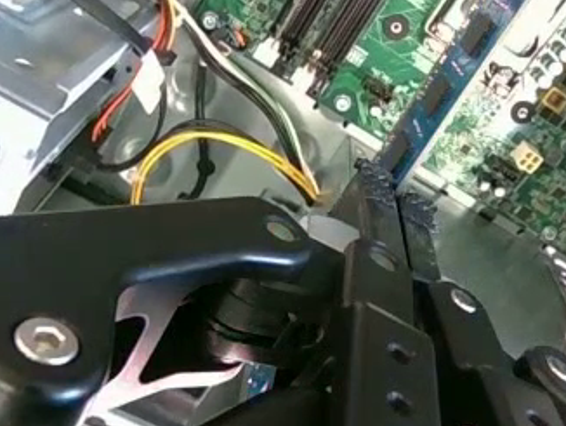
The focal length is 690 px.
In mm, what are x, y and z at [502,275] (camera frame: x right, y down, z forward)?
(109, 31, 335)

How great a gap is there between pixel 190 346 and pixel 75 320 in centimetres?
3.6

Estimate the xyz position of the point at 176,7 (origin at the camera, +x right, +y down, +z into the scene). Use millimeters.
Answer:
(-45, -88, 306)

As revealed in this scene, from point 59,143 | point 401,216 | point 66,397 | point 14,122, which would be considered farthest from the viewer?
point 59,143

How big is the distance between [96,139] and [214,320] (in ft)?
0.69

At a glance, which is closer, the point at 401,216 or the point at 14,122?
the point at 401,216

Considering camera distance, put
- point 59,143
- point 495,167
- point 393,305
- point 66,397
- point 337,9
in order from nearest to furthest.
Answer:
point 66,397 → point 393,305 → point 59,143 → point 337,9 → point 495,167

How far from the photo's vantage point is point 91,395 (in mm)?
73

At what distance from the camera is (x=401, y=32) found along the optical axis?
1.044ft

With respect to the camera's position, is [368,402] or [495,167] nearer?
[368,402]

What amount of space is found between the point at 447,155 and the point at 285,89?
0.09 metres

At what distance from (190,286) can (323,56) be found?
23.8 centimetres

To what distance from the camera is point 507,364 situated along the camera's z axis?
10.7cm

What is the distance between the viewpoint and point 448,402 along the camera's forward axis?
9.8 centimetres

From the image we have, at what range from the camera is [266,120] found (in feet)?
1.14

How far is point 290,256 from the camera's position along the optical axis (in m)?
0.11

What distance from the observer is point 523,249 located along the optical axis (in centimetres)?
36.5

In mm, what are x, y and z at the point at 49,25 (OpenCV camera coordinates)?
(-79, -63, 243)

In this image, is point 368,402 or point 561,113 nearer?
point 368,402

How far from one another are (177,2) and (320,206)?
4.48 inches

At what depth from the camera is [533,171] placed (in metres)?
0.34

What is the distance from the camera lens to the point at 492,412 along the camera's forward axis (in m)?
0.09

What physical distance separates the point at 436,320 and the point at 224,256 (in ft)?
0.12
